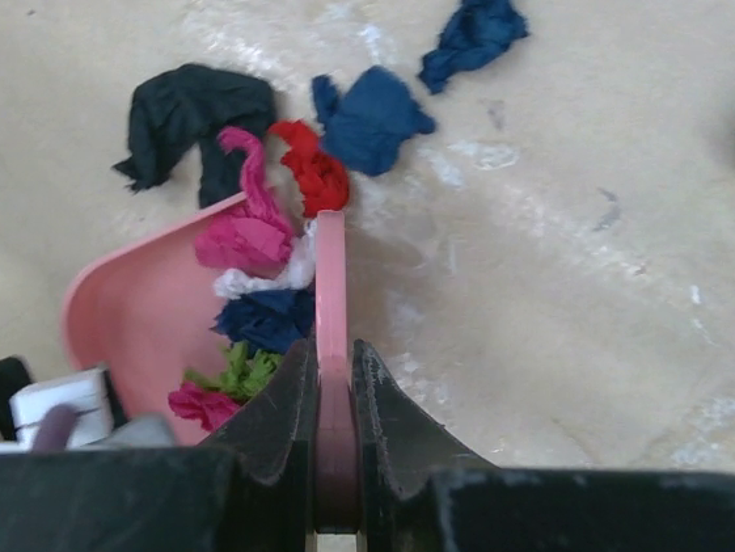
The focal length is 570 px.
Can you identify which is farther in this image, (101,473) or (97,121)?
(97,121)

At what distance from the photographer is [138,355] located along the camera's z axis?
0.31 m

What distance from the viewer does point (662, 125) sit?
26.5 cm

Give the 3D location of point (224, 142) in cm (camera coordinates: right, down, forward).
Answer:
(-7.2, -6.7, 28.3)

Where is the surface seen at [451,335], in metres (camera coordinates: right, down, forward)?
(0.042, 0.030, 0.291)

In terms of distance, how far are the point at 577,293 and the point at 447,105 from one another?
110mm

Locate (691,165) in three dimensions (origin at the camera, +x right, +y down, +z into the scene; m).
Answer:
(0.147, -0.050, 0.265)

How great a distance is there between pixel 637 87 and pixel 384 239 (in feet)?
0.44

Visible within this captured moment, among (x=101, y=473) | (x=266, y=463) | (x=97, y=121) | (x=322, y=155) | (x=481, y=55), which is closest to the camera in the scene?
(x=101, y=473)

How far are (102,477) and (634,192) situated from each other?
280 mm

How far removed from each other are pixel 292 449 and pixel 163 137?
0.25 meters

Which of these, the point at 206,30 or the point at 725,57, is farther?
the point at 206,30

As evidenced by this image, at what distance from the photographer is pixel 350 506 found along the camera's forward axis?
0.10 metres

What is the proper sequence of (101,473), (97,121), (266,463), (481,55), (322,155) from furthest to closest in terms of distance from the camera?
(97,121) → (322,155) → (481,55) → (266,463) → (101,473)

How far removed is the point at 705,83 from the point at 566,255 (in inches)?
3.77

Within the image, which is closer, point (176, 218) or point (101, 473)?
point (101, 473)

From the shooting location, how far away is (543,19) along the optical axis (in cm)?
26.6

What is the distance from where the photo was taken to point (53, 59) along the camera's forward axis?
11.98 inches

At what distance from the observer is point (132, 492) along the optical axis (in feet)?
0.10

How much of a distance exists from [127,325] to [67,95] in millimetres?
132

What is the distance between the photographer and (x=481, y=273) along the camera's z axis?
28.5 cm

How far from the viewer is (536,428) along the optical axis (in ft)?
0.95

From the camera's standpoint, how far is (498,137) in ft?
0.90
